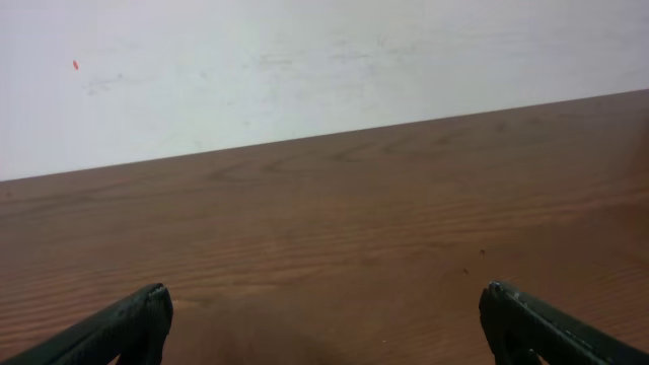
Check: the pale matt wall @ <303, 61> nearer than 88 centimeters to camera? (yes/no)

yes

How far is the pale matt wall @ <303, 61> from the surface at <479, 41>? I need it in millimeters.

approximately 338 millimeters

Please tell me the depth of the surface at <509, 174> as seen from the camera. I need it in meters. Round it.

approximately 0.49 meters

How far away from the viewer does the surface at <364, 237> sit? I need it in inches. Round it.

approximately 15 inches

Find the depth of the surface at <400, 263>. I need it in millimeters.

approximately 339 millimeters

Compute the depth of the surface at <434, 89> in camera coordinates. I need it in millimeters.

approximately 636 millimeters

